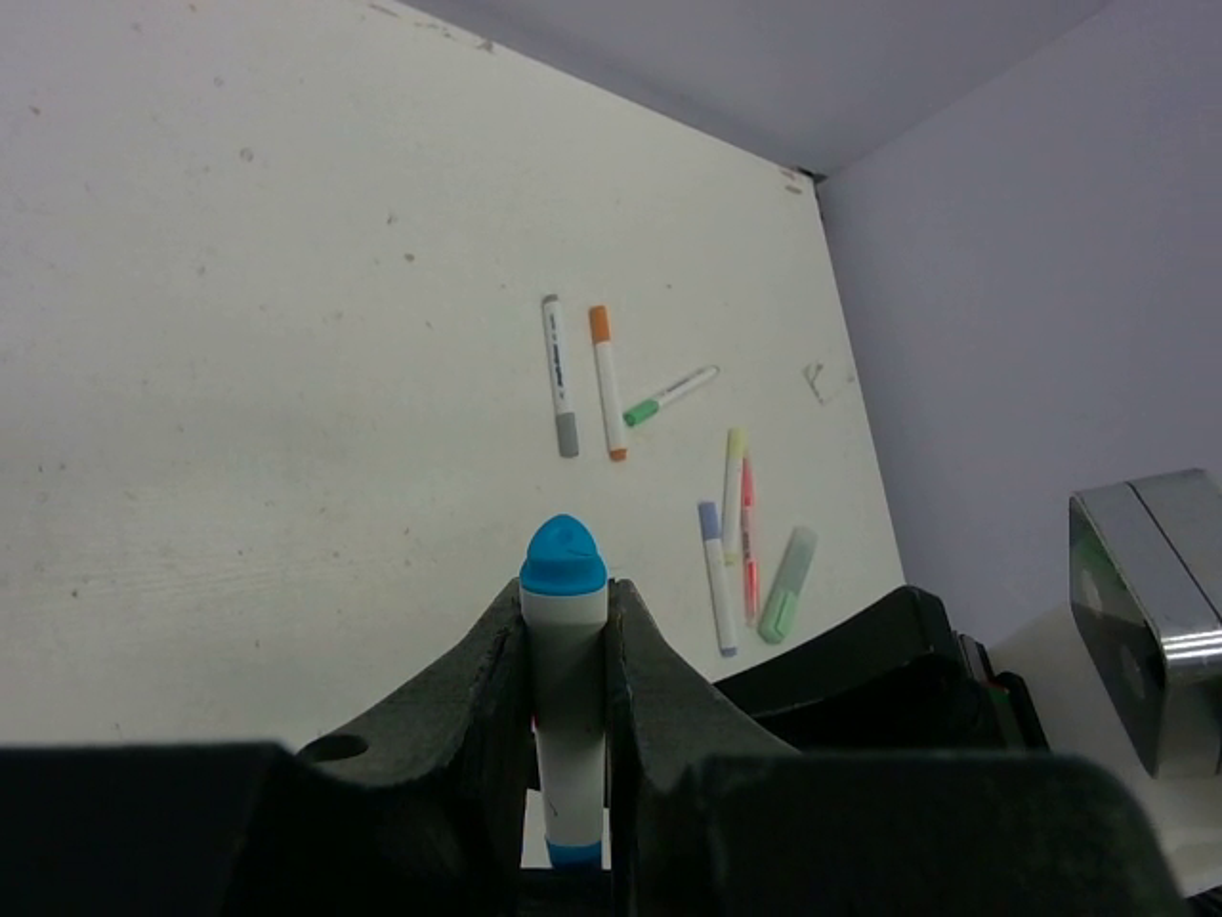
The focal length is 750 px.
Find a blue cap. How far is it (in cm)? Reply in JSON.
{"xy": [562, 564], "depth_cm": 11.6}
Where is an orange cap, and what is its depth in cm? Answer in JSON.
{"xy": [600, 325], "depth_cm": 58.2}
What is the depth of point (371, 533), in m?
0.43
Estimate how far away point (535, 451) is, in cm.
51.7
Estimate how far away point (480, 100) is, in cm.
56.6
